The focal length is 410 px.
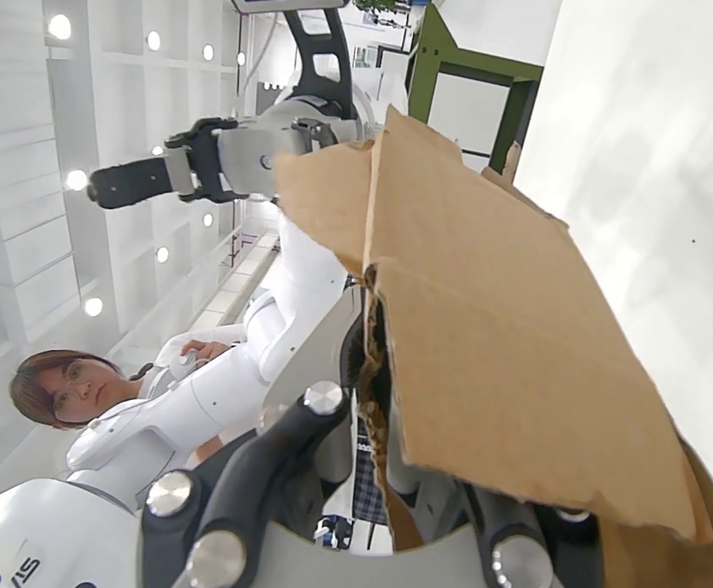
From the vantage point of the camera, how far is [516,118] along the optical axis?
103.3cm

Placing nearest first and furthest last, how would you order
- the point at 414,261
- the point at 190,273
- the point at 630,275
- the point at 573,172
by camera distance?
the point at 414,261 → the point at 630,275 → the point at 573,172 → the point at 190,273

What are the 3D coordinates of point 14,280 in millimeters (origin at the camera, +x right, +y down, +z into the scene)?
(-3271, -127, 3966)

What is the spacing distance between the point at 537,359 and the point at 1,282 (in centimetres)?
518.3

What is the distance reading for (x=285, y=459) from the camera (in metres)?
0.074

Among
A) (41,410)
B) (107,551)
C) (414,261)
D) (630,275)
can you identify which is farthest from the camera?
(41,410)

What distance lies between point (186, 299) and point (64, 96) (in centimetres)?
307.8

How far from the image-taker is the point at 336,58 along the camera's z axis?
0.872ft

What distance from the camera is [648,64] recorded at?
0.318 m

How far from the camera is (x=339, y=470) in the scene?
0.087 m

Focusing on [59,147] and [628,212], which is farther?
[59,147]

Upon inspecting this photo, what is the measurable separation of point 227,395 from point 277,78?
7.127 m

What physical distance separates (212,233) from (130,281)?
181.7cm

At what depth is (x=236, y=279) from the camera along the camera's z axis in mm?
6902

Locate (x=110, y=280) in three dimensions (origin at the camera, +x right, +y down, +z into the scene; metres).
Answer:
(-2.959, -0.164, 5.027)

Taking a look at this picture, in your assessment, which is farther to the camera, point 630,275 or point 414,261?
point 630,275

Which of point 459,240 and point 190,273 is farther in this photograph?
point 190,273

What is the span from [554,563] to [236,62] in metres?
7.919

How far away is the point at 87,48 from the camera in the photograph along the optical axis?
4.069m

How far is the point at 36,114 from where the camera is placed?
3886mm

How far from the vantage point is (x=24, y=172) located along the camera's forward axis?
387.8cm

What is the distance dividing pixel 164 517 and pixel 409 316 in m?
0.055

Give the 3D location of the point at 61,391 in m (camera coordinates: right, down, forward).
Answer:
(-0.593, 0.194, 0.840)
